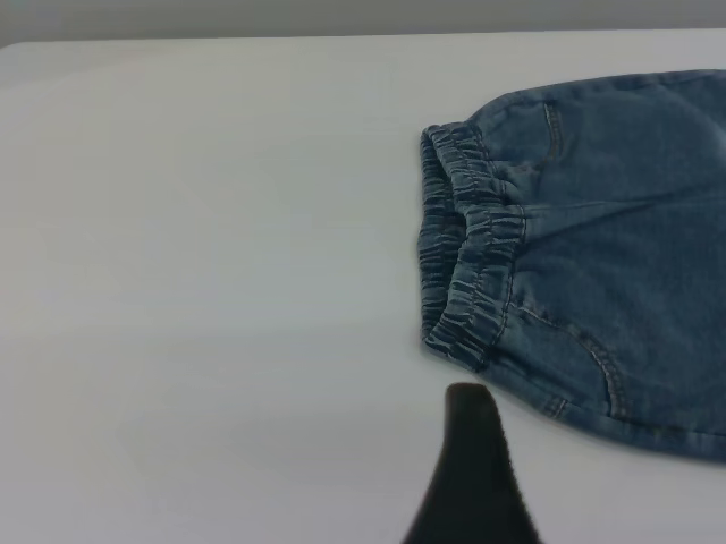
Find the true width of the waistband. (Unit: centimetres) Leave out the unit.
7.5
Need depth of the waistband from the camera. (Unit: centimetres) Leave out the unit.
49.6
